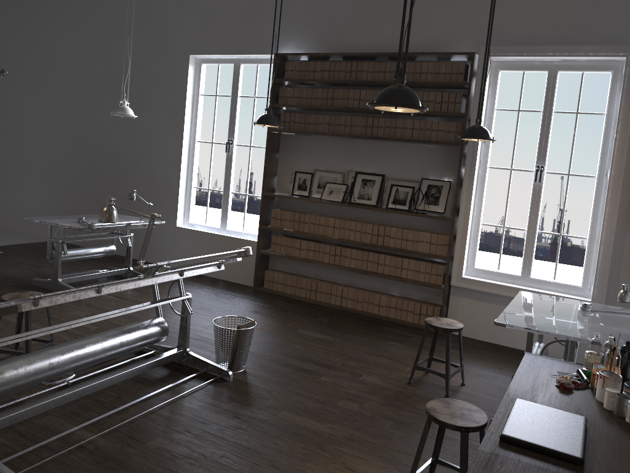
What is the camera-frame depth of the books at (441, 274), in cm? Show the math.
Edges: (441, 264), (439, 284)
True span parallel to the image plane ~ 23.0 cm
Apparent span = sqrt((441 - 439)**2 + (284 - 264)**2) = 20 px
Focal length ~ 540 px
Depth = focal length * true span / apparent span = 540 * 23.0 / 20 = 621.0 cm
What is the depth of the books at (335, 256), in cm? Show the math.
Edges: (336, 246), (334, 264)
True span parallel to the image plane ~ 22.4 cm
Apparent span = sqrt((336 - 334)**2 + (264 - 246)**2) = 18 px
Depth = focal length * true span / apparent span = 540 * 22.4 / 18 = 672.0 cm
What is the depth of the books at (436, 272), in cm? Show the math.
Edges: (436, 263), (434, 283)
True span parallel to the image plane ~ 23.0 cm
Apparent span = sqrt((436 - 434)**2 + (283 - 263)**2) = 20 px
Depth = focal length * true span / apparent span = 540 * 23.0 / 20 = 621.0 cm
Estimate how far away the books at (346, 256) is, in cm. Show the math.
Edges: (347, 247), (345, 266)
True span parallel to the image plane ~ 22.7 cm
Apparent span = sqrt((347 - 345)**2 + (266 - 247)**2) = 19 px
Depth = focal length * true span / apparent span = 540 * 22.7 / 19 = 645.2 cm
